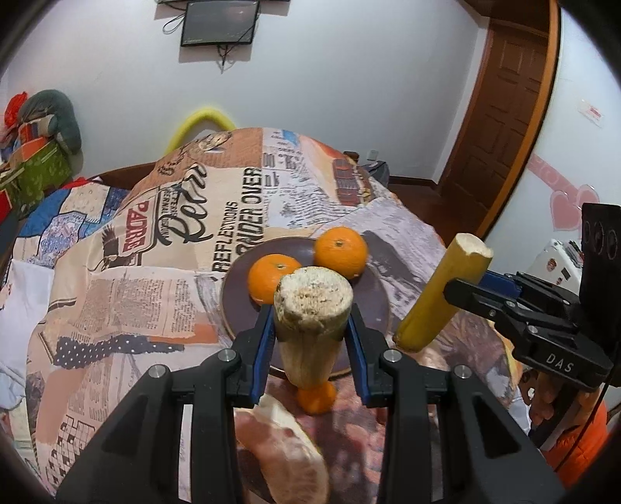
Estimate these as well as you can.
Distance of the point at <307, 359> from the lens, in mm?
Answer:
105 millimetres, roughly.
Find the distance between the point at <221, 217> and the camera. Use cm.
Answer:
Its depth is about 39.9 centimetres.
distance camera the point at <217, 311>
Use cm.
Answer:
Maybe 24.0 centimetres.
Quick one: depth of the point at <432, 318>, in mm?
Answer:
Roughly 160 millimetres.
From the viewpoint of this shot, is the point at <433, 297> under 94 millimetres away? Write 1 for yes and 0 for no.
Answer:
0
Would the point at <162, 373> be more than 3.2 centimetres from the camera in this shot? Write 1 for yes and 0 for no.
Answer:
1
